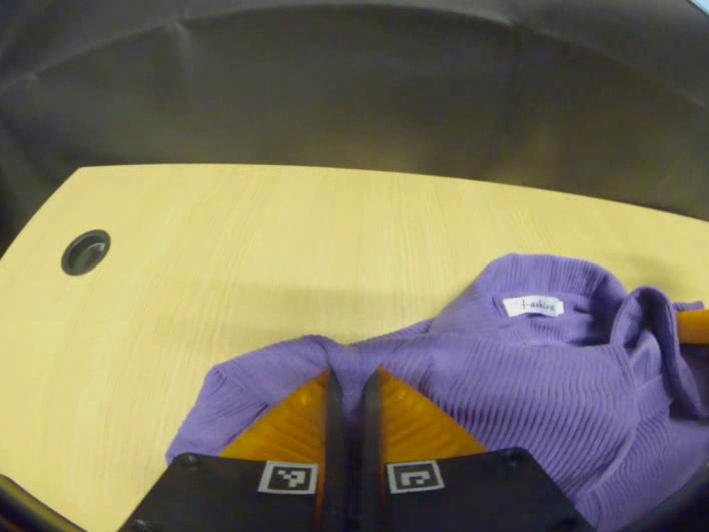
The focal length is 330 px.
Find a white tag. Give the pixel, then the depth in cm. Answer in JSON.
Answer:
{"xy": [533, 305], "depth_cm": 20.4}

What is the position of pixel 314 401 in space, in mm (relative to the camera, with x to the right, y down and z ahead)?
(-15, 62, 117)

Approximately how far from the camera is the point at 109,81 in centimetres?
25.4

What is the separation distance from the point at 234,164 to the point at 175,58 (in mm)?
167

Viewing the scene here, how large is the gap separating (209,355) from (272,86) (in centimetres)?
27.6

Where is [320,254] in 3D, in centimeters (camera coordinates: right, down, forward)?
(-2.6, -1.0, 24.9)

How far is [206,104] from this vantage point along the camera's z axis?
0.930 feet

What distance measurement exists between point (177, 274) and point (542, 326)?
0.275 meters

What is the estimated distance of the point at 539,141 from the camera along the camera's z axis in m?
0.266

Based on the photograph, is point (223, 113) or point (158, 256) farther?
point (223, 113)

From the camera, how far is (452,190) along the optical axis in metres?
0.309

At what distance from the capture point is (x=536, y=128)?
254 mm

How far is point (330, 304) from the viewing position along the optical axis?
22.2 cm

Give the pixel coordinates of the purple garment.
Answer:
[563,373]

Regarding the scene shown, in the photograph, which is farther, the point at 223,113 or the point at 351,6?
the point at 223,113

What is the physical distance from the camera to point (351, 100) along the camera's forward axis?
266mm

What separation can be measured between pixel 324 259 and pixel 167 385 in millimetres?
156

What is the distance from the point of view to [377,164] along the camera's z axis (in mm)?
326

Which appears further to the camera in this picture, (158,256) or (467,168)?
(467,168)
